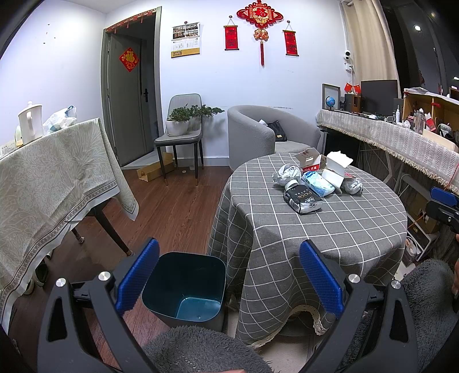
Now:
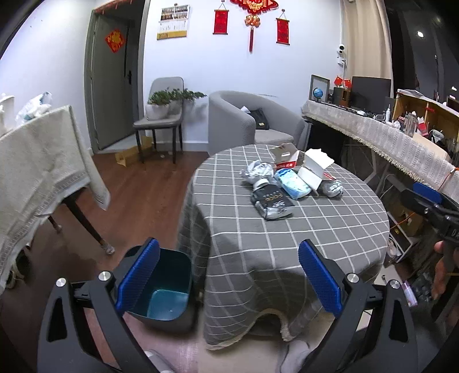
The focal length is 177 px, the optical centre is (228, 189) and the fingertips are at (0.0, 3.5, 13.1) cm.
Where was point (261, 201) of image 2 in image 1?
[294, 198]
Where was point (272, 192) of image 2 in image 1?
[302, 190]
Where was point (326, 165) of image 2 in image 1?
[346, 165]
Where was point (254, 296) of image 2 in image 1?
[292, 287]
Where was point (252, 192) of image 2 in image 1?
[284, 192]
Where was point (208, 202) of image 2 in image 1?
[246, 202]
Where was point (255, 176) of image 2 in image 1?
[286, 177]
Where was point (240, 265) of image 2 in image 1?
[281, 254]
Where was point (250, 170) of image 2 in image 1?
[281, 172]
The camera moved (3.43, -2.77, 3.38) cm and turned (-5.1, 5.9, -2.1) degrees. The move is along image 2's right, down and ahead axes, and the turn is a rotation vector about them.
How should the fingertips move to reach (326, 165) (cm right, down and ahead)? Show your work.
Match in image 1: (346, 165)
Lens distortion: too large to triangulate
Estimated depth ~ 30.2 cm
Right of the camera ~ 19.0 cm
Down from the camera ~ -4.6 cm
From the fingertips = (right, down, depth) - fingertips = (19.0, -4.6, 30.2) - (0.0, 3.5, 13.1) = (19.0, -8.1, 17.1) cm
Between the fingers? no
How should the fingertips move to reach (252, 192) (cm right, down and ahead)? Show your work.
Match in image 1: (284, 192)
Lens distortion: small
Corrected for the turn = (284, 192) rotated by (5.1, -5.9, 2.1) degrees = (265, 178)
Shift in y = 178 - 192 = -14 px
Pixels from centre = 178 - 189 = -11 px
Depth = (focal length * move down - pixels from centre * move ahead) / shift = (177 * (-2.77) - (-11) * 3.38) / (-14) = (-490.29 - (-37.18)) / (-14) = -453.11 / (-14) = 32.4 cm
Right of the camera ~ 4.5 cm
Down from the camera ~ 0.4 cm
From the fingertips = (right, down, depth) - fingertips = (4.5, 0.4, 32.4) - (0.0, 3.5, 13.1) = (4.5, -3.1, 19.3) cm
Between the fingers? no
